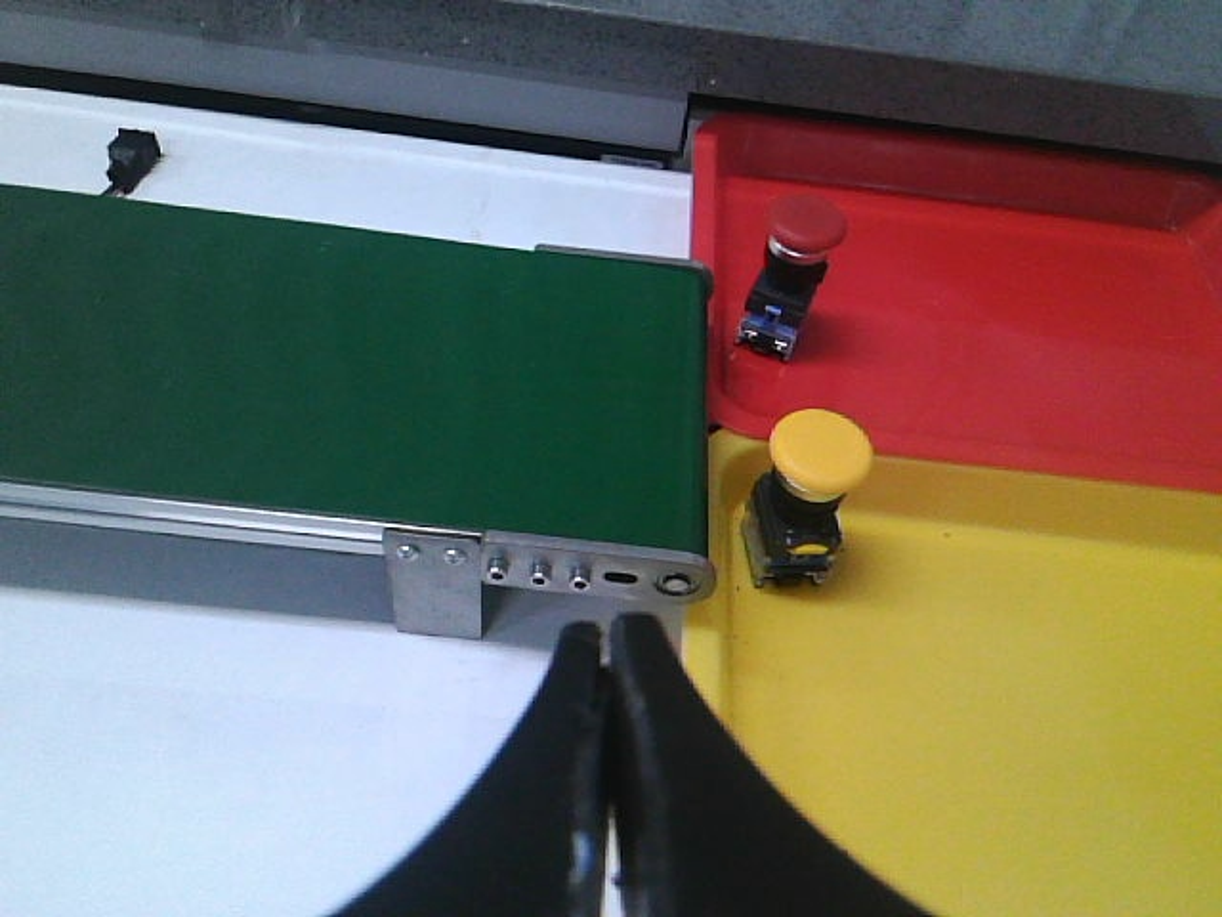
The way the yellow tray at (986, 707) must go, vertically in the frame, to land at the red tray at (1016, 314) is up.
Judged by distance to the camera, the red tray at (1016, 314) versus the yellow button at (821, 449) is farther.
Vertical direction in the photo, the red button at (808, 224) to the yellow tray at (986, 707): down.
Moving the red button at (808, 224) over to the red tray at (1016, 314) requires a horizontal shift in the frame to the right.
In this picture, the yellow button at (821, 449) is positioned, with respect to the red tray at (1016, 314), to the left.
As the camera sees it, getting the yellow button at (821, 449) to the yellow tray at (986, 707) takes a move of 0.068 m to the right, 0.100 m down and 0.021 m forward.
